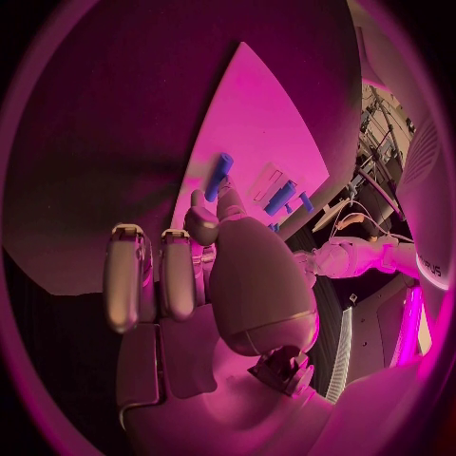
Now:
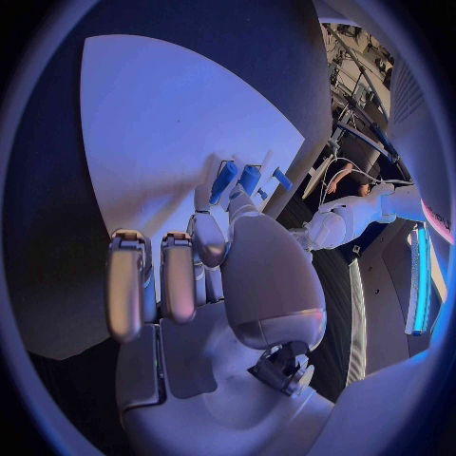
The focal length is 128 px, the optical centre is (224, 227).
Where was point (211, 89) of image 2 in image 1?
[286, 119]
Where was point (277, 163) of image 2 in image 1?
[305, 188]
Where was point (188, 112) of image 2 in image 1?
[270, 128]
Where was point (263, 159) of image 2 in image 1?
[298, 179]
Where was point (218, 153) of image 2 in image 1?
[274, 163]
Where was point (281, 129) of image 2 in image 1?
[315, 162]
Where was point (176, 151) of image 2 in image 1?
[253, 149]
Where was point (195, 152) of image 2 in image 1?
[262, 155]
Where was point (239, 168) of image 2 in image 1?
[284, 180]
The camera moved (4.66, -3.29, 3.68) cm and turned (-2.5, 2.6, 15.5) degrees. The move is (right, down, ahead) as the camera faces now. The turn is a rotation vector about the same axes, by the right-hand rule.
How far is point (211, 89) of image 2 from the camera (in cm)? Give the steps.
In image 1: (286, 119)
Lens distortion: too large to triangulate
Depth by eye ≈ 7.7 cm
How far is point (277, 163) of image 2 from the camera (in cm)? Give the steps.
In image 1: (305, 188)
Lens distortion: too large to triangulate
Depth by eye ≈ 23.9 cm
